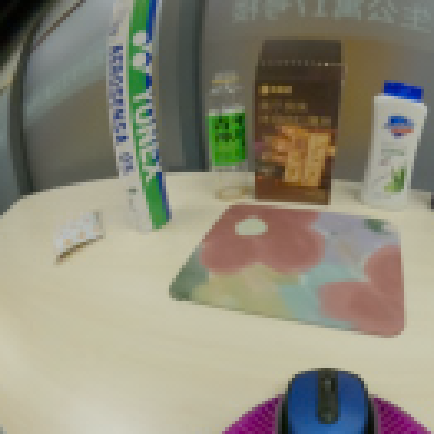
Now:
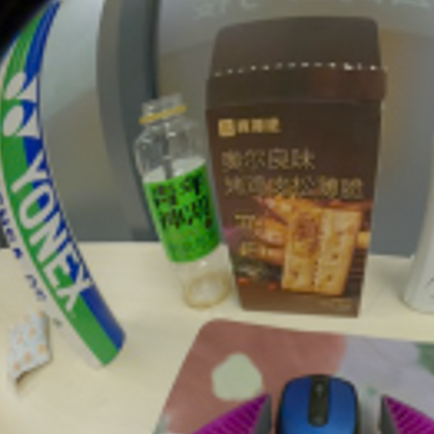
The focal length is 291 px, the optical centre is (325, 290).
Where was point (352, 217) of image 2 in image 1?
[325, 137]
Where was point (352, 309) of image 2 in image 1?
[325, 199]
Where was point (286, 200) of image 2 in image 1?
[291, 127]
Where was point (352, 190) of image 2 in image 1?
[326, 123]
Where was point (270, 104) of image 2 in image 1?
[287, 79]
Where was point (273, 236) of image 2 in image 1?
[282, 148]
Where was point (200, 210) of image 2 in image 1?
[240, 134]
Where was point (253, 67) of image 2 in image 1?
[280, 61]
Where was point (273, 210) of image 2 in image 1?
[283, 132]
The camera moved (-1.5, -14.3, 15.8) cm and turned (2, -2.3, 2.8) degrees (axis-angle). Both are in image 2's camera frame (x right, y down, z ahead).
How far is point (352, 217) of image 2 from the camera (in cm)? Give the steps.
In image 1: (325, 137)
Lens distortion: too large to triangulate
Depth by eye ~ 20.5 cm
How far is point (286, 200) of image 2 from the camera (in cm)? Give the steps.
In image 1: (291, 127)
Lens distortion: too large to triangulate
Depth by eye ~ 20.1 cm
